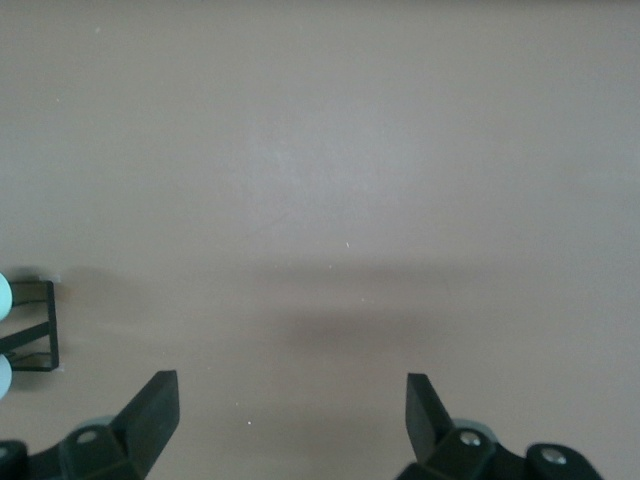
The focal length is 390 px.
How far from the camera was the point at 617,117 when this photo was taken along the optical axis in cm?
51.4

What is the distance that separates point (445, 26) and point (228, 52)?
0.964 ft

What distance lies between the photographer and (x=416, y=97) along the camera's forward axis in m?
0.521

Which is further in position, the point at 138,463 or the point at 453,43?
the point at 453,43

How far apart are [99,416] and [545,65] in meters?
0.806

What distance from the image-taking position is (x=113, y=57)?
0.529 meters

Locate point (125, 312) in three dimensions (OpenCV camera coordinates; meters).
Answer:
(-0.286, 0.103, 0.558)

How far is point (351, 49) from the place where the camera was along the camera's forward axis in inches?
20.42

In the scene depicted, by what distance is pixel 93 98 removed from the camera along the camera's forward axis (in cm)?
53.5

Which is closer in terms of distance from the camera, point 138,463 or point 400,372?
point 138,463

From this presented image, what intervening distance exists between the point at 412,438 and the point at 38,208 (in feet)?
2.014

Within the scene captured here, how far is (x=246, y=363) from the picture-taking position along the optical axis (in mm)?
559

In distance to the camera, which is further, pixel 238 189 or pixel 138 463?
pixel 238 189

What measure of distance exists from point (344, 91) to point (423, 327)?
13.58 inches

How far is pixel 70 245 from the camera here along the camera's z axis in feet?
1.813

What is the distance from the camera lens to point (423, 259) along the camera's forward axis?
1.767ft

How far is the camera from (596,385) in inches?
21.44

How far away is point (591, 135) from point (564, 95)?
65 millimetres

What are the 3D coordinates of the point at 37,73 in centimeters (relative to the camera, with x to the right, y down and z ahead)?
(-39.7, -23.4, 53.4)

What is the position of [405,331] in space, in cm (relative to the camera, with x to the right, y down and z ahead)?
(11.7, 12.7, 54.8)

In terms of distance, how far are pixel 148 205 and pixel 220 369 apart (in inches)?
10.11
